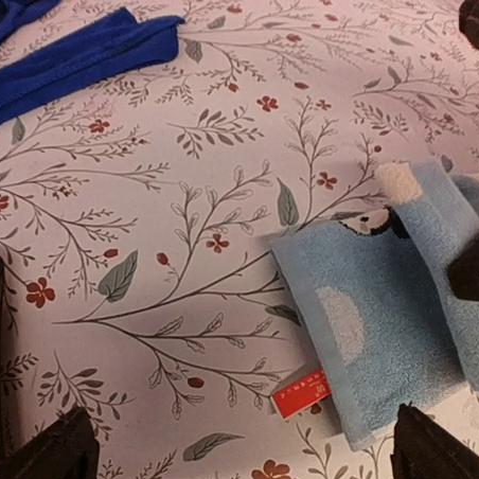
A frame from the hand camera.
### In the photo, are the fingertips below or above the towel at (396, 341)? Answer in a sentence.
The fingertips appear below the towel at (396, 341) in the photo.

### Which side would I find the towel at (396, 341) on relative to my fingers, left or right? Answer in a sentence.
The lateral correction needed for the towel at (396, 341) is to the right.

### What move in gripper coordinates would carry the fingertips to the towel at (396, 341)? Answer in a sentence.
The fingertips will meet the towel at (396, 341) after a gripper-frame move of 8.4 centimeters right, 3.8 centimeters down and 8.1 centimeters forward.

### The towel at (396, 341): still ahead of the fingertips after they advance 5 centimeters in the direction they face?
yes

